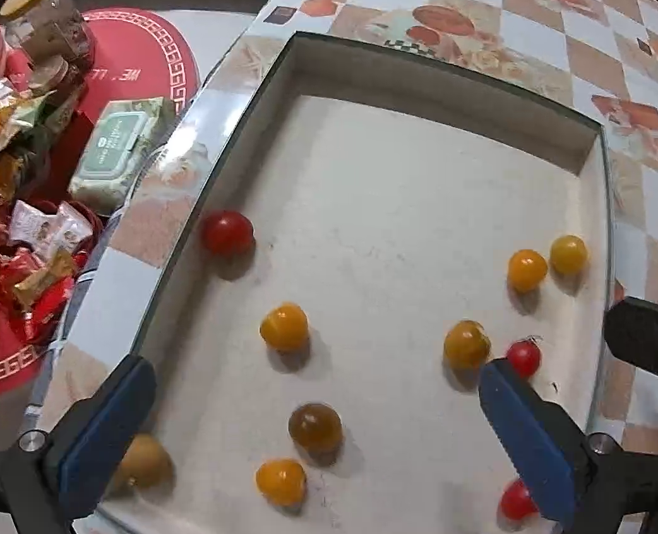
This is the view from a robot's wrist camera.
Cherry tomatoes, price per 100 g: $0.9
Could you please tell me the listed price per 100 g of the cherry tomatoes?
$0.9 per 100 g
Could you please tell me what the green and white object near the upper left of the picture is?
It looks like a soft packet of wipes with a pale green lid.
Are the camera and the point at column 103, row 470 less than 47 mm apart? (yes/no)
No
How far does the shallow white tray seen at column 438, row 81 lie from the point of view of this shot?
215 mm
What depth does the camera see the point at column 596, row 280 at?
174 mm
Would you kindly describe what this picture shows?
A two-fingered gripper with blue pads is held over a shallow pale tray of scattered red, orange, yellow and brownish cherry tomatoes, on a patterned tablecloth with snacks and a packet off to the left.
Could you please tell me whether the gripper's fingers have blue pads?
Yes, they do.
